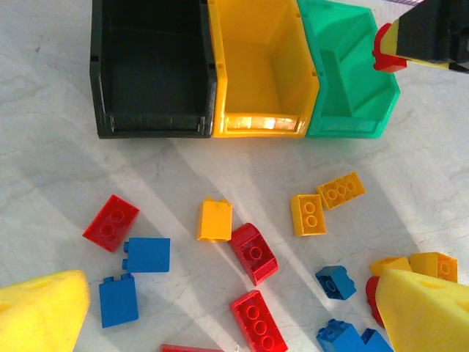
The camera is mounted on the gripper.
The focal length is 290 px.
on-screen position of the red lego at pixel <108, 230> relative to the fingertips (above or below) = above
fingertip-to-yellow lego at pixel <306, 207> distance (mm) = 275
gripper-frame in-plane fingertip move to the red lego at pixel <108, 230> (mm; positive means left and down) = 118, 95
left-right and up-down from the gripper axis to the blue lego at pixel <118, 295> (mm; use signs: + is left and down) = 105, 143
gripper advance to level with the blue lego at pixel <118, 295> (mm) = 123
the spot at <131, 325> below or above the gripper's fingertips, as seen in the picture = below
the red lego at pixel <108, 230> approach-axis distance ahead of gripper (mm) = 157
